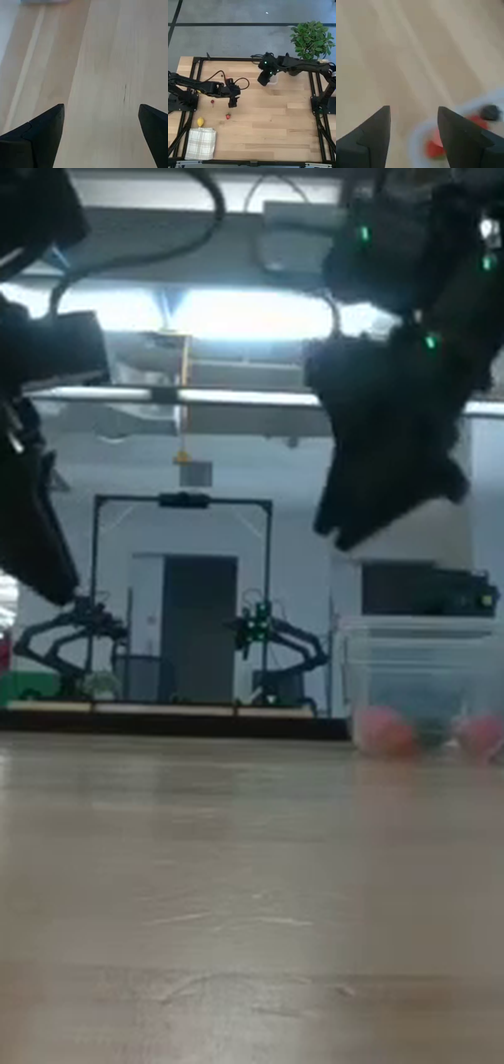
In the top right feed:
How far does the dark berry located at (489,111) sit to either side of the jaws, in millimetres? right 107 mm
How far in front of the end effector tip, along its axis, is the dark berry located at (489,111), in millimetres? ~93 mm
